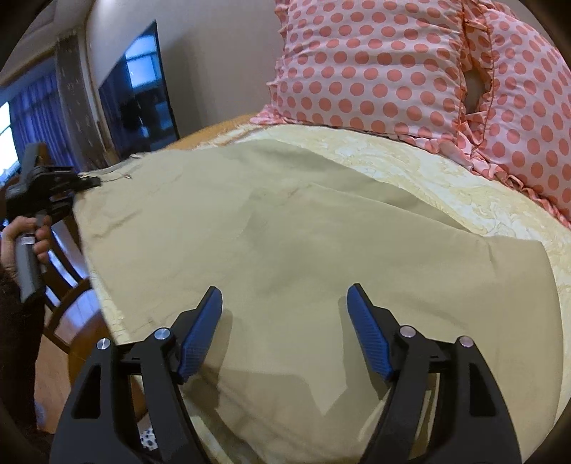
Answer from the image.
Prompt: So how far is the spot at pixel x=393, y=241 from the khaki pants seen at x=286, y=232? In metres, please.
Response: 0.088m

Prompt: Pick the farther one: the polka-dot pillow seen at x=393, y=71 or the khaki pants seen at x=286, y=232.
Response: the polka-dot pillow

Prompt: I need to know which of the spot at pixel x=332, y=143 and the spot at pixel x=149, y=284 is farther from the camera.
Response: the spot at pixel x=332, y=143

